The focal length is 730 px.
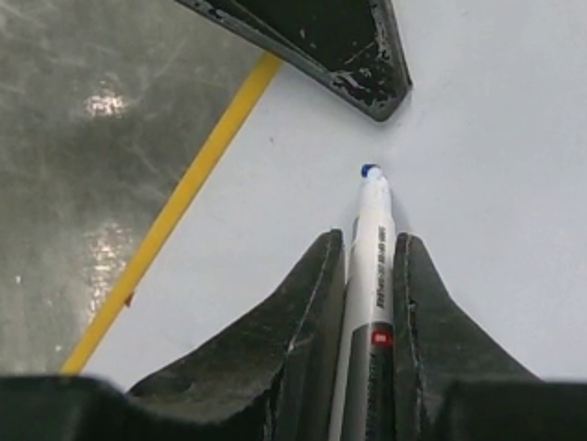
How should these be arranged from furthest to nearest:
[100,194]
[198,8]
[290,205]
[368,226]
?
[100,194] → [290,205] → [198,8] → [368,226]

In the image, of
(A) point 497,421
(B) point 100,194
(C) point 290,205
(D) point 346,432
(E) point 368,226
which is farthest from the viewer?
(B) point 100,194

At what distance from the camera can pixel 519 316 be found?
20.8cm

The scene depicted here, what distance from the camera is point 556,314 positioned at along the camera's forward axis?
20.4 centimetres

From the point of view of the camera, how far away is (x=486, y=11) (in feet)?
0.589

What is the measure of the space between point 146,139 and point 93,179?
1.28 inches

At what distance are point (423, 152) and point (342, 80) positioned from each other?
32 millimetres

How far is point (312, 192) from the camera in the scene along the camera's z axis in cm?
21.9

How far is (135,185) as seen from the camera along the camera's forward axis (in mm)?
375

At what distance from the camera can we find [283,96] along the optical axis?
8.32 inches

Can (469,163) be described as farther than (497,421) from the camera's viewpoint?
Yes

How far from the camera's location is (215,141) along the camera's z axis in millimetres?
225

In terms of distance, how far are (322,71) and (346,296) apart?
0.241ft

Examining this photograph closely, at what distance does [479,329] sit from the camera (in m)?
0.096

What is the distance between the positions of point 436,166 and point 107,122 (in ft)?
0.745

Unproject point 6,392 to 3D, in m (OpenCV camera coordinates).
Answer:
(-0.013, 0.008, 0.037)

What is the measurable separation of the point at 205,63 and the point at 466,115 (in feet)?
0.730

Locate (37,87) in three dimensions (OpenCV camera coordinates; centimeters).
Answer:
(-13.0, -6.9, 38.7)

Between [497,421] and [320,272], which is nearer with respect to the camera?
[497,421]

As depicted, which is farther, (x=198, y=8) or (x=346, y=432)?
(x=198, y=8)

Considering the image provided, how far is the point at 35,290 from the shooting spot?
0.365 metres

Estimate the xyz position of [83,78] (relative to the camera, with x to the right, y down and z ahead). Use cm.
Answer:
(-10.7, -7.4, 38.7)
